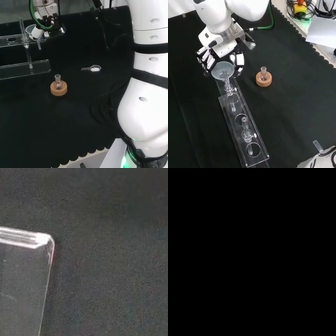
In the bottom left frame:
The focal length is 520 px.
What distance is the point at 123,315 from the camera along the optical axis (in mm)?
298

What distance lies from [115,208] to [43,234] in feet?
0.175

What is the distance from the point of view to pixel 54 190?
33.9 cm

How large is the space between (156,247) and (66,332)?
82 millimetres

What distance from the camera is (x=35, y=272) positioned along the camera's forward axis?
301 mm

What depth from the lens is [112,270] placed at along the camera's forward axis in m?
0.313

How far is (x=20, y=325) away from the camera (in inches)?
11.08

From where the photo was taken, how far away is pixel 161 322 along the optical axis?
30.0cm

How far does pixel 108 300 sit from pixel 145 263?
3.6 centimetres

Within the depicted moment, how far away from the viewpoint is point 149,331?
0.296 meters

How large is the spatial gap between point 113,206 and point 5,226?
0.072 m

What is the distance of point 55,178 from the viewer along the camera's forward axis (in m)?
0.345

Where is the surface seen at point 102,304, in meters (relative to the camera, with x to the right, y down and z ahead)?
(0.010, 0.030, 0.299)

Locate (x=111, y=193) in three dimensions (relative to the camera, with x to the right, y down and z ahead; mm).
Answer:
(18, -39, 346)

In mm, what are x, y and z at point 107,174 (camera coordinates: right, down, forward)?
(16, -53, 355)

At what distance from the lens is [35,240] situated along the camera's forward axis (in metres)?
0.312
